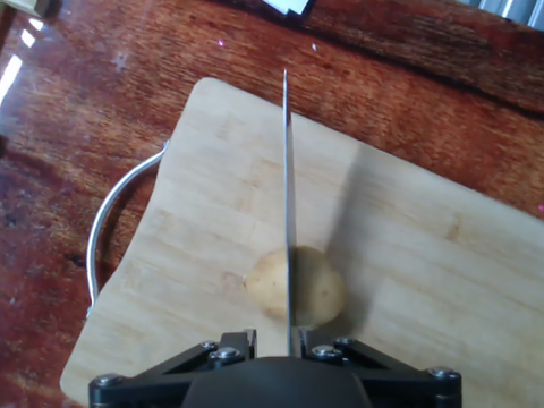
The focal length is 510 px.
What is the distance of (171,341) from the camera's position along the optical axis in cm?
34.7

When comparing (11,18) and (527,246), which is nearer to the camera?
(527,246)

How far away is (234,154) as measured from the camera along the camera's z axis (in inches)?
13.94

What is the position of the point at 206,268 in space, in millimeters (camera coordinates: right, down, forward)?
(-44, 44, 350)

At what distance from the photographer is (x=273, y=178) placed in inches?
13.89

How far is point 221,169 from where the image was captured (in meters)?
0.354

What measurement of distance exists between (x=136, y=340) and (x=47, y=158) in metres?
0.145

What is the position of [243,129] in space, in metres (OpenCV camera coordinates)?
(-0.020, -0.052, 0.355)

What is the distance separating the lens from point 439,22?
378 millimetres

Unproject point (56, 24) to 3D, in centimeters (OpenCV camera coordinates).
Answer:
(-15.7, -13.1, 37.7)

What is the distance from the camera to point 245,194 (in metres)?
0.353

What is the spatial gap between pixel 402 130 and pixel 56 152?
0.251 meters

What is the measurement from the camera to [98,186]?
1.216 feet

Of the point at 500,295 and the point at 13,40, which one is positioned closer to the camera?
the point at 500,295

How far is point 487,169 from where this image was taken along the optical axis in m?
0.372

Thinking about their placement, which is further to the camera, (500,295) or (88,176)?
(88,176)

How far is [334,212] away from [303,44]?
12.7 cm

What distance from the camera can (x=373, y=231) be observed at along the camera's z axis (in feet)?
1.151

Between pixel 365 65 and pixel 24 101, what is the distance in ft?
0.816

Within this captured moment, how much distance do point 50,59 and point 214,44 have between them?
0.390 feet

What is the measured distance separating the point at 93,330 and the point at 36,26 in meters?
0.221
